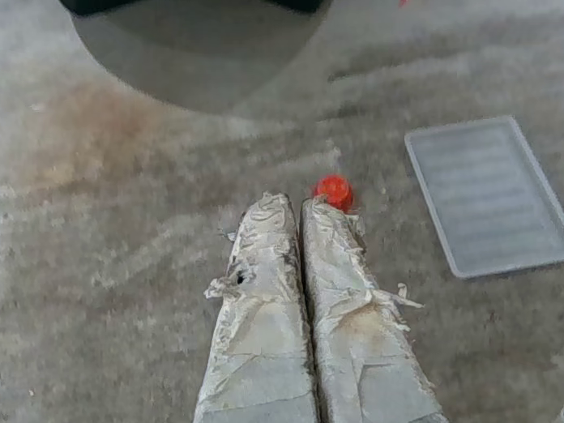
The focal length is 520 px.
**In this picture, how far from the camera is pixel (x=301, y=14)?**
It's roughly 111.4 centimeters from the lens.

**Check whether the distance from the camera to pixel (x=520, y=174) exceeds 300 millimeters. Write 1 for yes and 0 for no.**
1

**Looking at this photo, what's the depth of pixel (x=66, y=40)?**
Its depth is about 113.8 centimeters.

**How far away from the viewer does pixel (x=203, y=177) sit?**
Somewhere near 89.9 centimeters.

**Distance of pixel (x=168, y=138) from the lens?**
Approximately 95.5 centimeters.

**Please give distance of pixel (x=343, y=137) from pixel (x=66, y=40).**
Somewhere around 66.0 centimeters.

